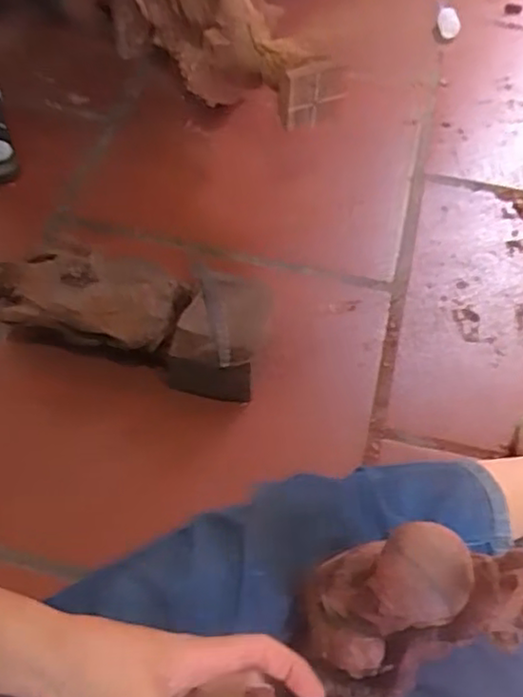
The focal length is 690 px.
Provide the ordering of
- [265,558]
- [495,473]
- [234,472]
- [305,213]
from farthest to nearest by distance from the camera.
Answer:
[305,213] → [234,472] → [495,473] → [265,558]

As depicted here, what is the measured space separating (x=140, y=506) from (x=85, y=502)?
6.8 centimetres

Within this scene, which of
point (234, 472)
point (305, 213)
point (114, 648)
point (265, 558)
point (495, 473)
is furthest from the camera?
point (305, 213)

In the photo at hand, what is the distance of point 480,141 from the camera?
123.7 cm

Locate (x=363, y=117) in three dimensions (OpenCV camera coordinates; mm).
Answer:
(178, -400, 1248)

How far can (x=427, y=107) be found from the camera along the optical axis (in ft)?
4.192

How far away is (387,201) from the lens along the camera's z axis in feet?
3.693

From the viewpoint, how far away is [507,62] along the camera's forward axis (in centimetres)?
135.9

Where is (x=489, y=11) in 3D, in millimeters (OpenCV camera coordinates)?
(461, -676, 1470)

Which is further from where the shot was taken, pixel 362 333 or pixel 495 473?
pixel 362 333

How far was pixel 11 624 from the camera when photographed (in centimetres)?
34.0

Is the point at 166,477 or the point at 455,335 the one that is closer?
the point at 166,477

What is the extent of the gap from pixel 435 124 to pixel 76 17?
695mm

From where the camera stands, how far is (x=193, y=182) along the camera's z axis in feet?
3.784

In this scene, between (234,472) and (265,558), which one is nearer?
(265,558)

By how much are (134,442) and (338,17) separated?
991 millimetres

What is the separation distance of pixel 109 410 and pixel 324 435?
0.274m

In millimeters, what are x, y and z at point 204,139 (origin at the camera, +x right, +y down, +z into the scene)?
(-94, -344, 1185)

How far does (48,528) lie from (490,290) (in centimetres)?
69.7

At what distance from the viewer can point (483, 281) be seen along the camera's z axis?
1032 millimetres

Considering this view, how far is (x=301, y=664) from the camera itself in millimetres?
367

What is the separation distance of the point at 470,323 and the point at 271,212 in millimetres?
365

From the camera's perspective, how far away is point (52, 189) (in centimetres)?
114.8
